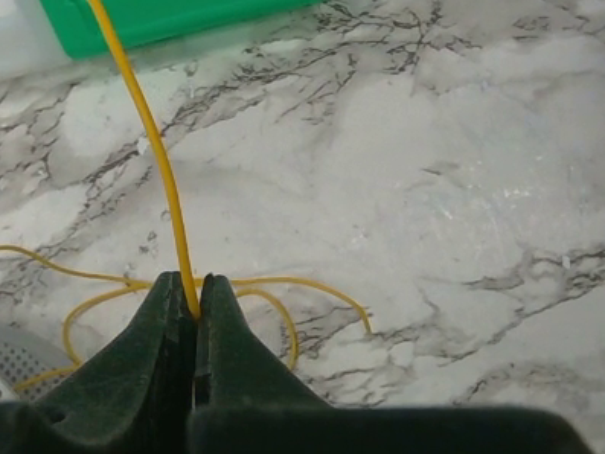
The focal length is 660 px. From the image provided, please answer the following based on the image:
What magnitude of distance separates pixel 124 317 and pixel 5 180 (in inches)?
3.80

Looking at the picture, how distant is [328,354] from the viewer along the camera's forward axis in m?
0.28

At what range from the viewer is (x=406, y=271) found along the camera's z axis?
284mm

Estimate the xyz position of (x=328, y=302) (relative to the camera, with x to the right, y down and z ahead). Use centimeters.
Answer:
(1.0, 3.2, 28.7)

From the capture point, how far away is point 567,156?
28.0 centimetres

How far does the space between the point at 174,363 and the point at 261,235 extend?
0.20 metres

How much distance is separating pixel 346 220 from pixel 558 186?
8.6cm

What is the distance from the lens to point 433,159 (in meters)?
0.29

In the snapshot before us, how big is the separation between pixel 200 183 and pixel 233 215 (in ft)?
0.07

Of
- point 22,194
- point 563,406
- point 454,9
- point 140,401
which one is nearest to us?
point 140,401

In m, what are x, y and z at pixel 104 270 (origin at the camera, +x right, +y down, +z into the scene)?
(-0.094, 0.021, 0.305)

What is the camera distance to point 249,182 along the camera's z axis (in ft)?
0.98

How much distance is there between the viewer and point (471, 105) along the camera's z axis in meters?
0.29

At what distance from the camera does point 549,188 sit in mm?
280

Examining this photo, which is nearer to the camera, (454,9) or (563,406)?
(563,406)

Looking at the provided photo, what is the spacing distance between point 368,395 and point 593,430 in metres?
0.08

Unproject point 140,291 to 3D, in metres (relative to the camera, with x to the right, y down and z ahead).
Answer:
(-0.075, 0.030, 0.301)

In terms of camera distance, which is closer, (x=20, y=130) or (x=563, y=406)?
(x=563, y=406)

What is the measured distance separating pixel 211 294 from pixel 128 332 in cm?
2.4

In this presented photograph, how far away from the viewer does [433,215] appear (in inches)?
11.23

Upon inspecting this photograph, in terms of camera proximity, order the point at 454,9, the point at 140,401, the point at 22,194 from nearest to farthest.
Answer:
the point at 140,401 < the point at 454,9 < the point at 22,194

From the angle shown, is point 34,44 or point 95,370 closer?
point 95,370

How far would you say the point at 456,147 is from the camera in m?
0.29
